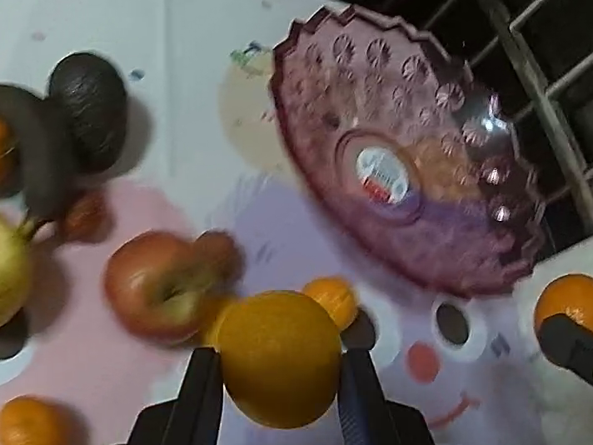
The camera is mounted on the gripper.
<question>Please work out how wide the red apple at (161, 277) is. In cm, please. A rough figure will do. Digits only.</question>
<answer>6</answer>
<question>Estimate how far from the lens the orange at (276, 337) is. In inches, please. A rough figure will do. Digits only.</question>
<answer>5</answer>
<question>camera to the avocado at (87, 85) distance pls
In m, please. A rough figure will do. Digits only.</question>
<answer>0.30</answer>
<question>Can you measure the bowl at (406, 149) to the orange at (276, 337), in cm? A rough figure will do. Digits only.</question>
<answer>40</answer>
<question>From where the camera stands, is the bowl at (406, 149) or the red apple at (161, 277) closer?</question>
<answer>red apple</answer>
